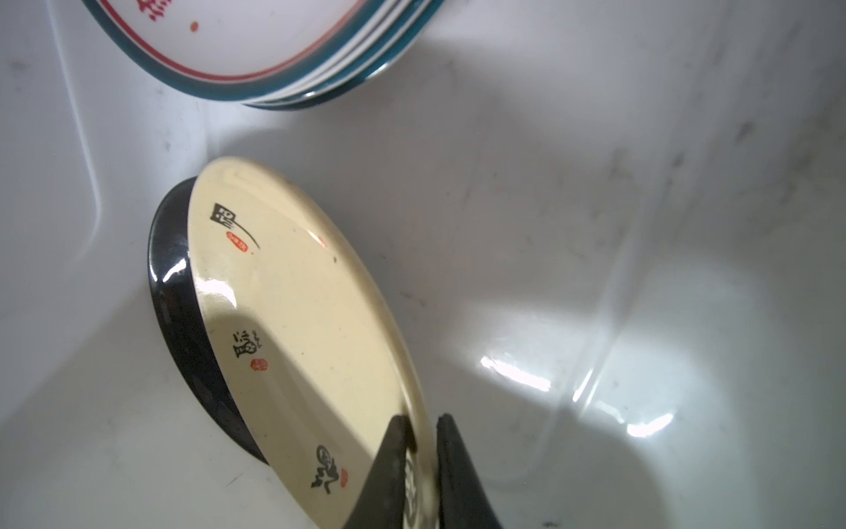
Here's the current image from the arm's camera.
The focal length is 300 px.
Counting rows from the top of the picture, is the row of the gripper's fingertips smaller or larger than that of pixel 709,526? The row number is smaller for the gripper's fingertips.
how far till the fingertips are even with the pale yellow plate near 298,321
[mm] Roughly 54 mm ahead of the tips.
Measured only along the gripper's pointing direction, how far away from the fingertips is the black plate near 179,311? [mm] 75 mm or so.
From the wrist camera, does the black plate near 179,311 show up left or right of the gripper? The black plate near 179,311? left.
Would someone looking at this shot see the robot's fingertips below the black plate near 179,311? Yes.
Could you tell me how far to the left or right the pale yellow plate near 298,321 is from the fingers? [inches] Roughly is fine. It comes to 2 in left.
